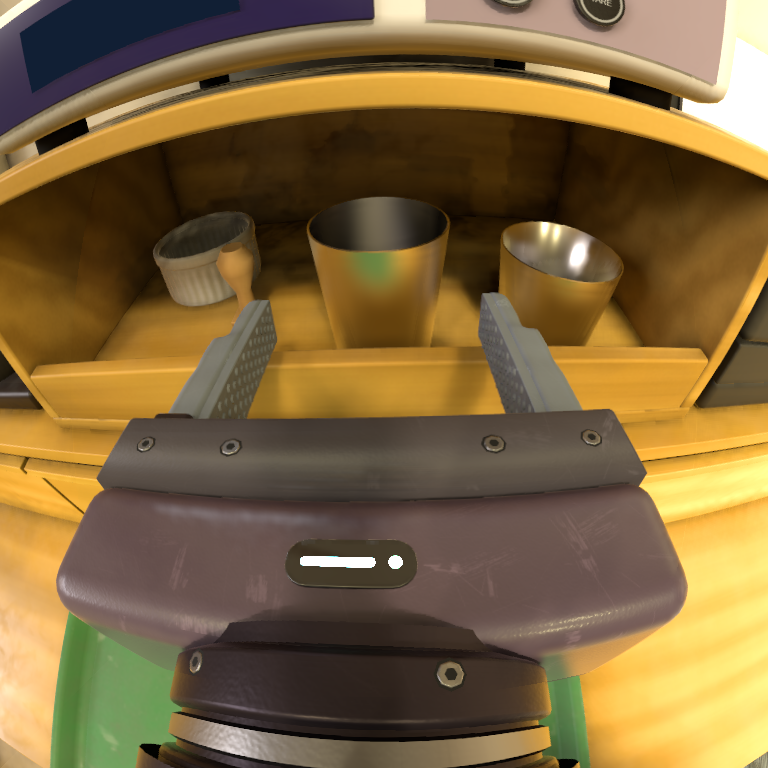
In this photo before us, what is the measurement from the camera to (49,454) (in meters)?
0.218

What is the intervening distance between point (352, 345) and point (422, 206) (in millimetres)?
90

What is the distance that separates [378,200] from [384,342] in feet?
0.286

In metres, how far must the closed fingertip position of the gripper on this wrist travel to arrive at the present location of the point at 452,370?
0.047

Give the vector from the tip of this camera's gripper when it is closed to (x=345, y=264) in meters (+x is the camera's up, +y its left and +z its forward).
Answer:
(0.027, 0.014, 0.016)

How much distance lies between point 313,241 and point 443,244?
6.3cm

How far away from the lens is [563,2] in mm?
73

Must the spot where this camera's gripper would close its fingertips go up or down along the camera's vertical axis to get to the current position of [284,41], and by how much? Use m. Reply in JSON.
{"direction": "up", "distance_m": 0.078}

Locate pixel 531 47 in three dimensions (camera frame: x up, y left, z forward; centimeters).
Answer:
(10.7, -4.7, 8.9)

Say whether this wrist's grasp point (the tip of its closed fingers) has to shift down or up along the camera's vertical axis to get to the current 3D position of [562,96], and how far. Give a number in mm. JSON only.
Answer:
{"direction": "up", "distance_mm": 63}

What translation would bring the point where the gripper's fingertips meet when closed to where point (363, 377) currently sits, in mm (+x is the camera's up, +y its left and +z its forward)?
(-25, 6, 26)

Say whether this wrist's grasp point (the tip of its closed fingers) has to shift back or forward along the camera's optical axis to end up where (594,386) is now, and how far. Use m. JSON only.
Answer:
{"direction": "forward", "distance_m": 0.030}

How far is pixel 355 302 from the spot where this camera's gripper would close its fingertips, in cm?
3.7

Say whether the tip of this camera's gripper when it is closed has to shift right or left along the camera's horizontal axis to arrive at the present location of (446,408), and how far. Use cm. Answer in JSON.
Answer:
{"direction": "right", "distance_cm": 3.6}

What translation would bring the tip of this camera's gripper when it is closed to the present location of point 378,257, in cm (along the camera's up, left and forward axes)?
(2.8, -0.1, 1.0)

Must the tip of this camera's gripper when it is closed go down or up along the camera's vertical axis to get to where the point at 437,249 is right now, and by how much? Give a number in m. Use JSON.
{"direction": "up", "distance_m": 0.036}

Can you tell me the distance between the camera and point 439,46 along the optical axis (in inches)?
3.72

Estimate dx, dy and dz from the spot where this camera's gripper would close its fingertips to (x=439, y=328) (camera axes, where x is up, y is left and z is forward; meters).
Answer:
(0.009, -0.041, 0.103)

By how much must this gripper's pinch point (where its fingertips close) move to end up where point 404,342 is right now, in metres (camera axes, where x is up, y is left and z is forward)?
(-0.005, -0.015, 0.056)

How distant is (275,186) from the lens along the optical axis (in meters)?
0.368
